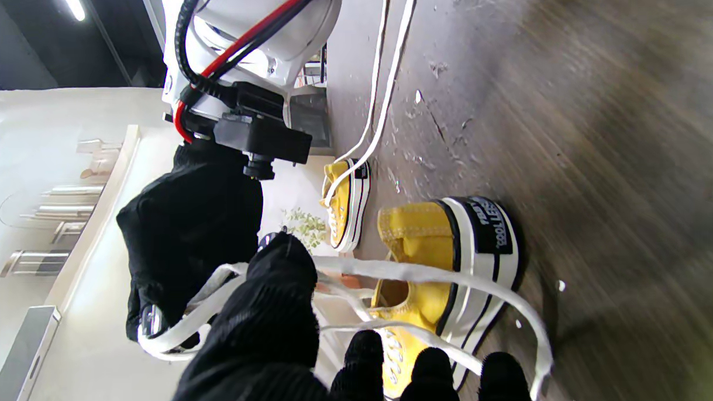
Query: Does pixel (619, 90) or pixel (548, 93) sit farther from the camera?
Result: Pixel (548, 93).
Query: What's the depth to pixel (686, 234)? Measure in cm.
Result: Approximately 8.6 cm.
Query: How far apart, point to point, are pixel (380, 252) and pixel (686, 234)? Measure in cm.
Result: Approximately 37.4 cm.
